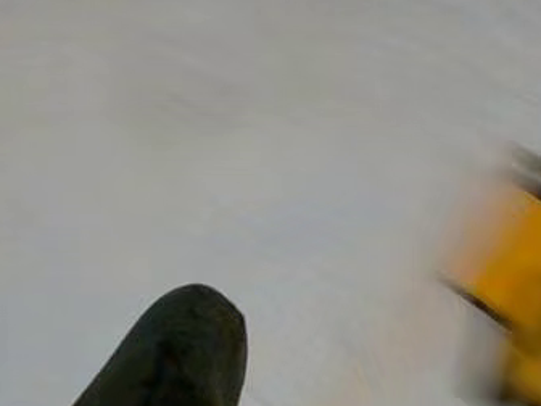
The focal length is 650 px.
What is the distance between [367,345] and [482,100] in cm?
19.5

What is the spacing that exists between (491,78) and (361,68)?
0.298ft

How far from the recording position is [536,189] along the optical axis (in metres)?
0.241

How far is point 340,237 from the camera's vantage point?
33.6cm

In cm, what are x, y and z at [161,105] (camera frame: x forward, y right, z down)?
(47.2, -7.4, -6.6)

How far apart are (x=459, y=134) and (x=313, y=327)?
0.158 meters

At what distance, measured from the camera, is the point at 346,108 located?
0.424 metres

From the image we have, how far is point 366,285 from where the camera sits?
308 mm

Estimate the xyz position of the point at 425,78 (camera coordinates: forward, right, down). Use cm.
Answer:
(43.4, 10.3, -8.3)

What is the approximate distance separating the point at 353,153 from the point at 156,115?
0.489ft

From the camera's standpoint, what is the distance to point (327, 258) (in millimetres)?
328

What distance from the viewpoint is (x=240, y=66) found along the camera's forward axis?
492mm

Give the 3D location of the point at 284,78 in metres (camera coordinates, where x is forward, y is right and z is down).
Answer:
(0.467, 0.010, -0.086)

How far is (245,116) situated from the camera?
17.31 inches

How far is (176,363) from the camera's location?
0.254 feet

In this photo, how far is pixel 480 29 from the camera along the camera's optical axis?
467mm

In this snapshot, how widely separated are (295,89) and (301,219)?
0.132 m
